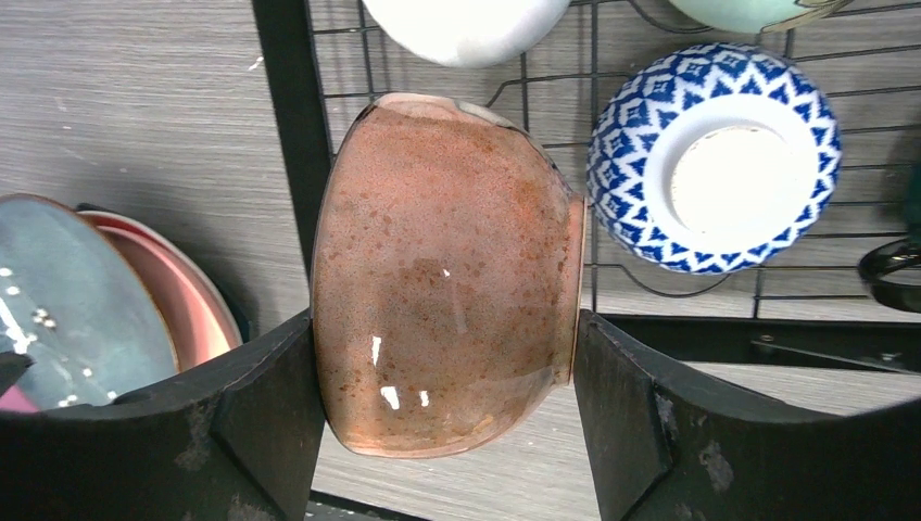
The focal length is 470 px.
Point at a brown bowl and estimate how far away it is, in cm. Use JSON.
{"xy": [452, 227], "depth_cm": 11.2}
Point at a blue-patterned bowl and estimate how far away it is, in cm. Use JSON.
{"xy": [715, 151], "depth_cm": 19.1}
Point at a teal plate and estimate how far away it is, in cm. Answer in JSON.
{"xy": [81, 320], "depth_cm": 36.5}
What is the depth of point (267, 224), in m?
0.35
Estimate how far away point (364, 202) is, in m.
0.11
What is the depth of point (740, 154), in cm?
18.9
